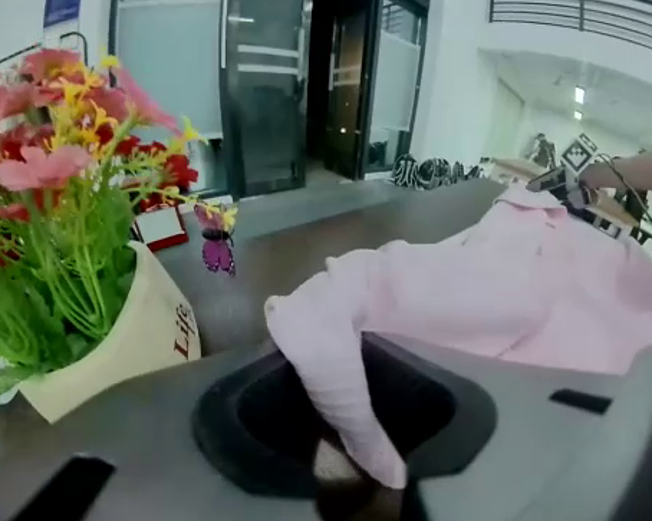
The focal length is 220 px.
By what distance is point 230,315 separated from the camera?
17.5 cm

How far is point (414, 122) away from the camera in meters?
2.620

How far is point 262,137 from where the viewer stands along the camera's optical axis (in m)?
1.873

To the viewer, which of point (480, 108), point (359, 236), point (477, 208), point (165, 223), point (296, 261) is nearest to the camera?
point (296, 261)

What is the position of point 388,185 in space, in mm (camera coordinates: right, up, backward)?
(829, 980, -2683)

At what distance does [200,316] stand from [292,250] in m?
0.118

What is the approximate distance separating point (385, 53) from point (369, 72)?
45.6 cm

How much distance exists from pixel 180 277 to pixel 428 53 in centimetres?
359.9

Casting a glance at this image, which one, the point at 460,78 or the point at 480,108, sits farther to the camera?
the point at 480,108

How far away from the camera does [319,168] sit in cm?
304.4

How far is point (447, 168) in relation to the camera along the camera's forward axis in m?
2.653

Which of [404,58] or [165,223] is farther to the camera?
[404,58]

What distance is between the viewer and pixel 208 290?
0.193 meters

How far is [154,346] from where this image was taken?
0.283ft

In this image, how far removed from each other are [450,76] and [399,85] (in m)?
0.817

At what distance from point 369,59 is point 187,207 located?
252.8 centimetres

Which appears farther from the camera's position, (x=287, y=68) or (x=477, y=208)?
(x=287, y=68)

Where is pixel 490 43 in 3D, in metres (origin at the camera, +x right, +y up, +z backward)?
(2.563, 3.287, -1.800)

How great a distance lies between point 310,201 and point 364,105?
1353mm

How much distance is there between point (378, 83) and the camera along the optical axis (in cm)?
211.1

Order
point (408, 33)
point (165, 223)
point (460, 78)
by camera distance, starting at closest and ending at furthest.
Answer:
point (165, 223) < point (408, 33) < point (460, 78)

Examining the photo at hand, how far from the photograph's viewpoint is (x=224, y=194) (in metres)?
2.002

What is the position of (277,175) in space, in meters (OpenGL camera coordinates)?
(-0.532, 0.906, -2.211)
